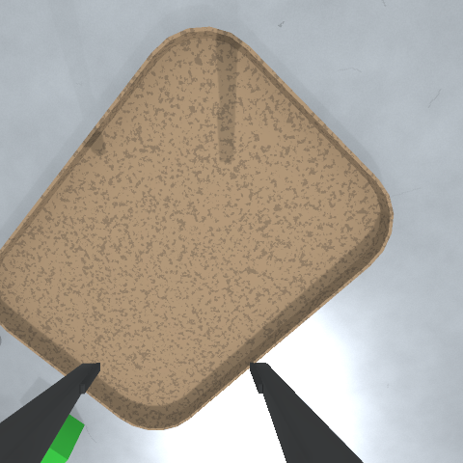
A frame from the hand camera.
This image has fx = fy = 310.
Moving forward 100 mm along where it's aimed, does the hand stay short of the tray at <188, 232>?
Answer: No.
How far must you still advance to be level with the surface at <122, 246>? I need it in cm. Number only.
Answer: 8.3
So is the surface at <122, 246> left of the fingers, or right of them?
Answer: left
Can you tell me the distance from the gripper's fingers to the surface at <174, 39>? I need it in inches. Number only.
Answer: 7.0
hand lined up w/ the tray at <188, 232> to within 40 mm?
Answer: No.
